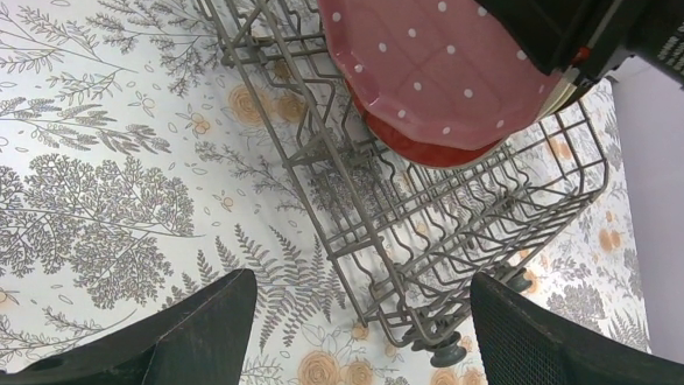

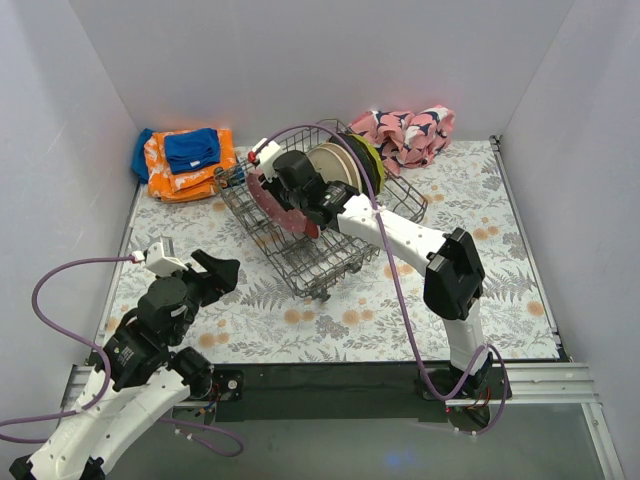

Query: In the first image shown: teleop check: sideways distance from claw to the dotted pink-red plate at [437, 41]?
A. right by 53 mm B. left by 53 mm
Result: A.
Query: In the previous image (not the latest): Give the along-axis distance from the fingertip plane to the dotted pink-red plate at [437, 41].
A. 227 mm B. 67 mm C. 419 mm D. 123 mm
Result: A.
